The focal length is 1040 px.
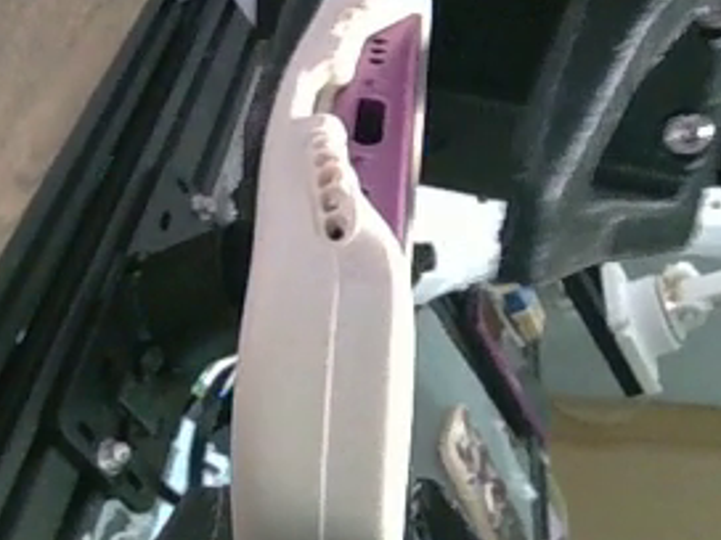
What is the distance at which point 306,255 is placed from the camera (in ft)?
0.252

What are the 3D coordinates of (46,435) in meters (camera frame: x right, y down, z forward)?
(-0.134, 0.070, 0.444)

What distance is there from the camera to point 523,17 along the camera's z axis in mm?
182

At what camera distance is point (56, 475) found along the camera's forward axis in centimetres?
44.4

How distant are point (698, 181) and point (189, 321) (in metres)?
0.353

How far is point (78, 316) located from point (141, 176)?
0.111 m

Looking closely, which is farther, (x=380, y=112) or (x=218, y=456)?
(x=218, y=456)

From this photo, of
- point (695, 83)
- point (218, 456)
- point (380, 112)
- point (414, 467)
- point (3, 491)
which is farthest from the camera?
point (414, 467)

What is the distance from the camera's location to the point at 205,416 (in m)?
0.537

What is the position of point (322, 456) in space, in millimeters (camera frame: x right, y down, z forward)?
(-3, 13, 74)

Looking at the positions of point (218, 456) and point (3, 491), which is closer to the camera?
point (3, 491)

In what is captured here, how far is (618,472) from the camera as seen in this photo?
350.0 cm

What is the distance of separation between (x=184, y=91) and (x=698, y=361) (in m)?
3.019

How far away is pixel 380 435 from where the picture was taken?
0.073 metres

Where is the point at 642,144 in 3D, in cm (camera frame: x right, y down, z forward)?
(4.5, -2.0, 16.8)

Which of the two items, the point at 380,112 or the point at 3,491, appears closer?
the point at 380,112

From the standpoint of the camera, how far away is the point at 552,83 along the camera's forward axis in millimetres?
124

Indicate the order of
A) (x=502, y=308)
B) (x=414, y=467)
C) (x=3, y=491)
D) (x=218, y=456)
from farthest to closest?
(x=502, y=308) → (x=414, y=467) → (x=218, y=456) → (x=3, y=491)

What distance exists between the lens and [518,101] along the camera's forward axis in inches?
7.39

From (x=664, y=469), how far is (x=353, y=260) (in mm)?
3616

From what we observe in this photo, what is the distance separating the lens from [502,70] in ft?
0.612

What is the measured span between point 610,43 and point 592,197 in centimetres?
2.0

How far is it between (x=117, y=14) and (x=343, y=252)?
571 millimetres
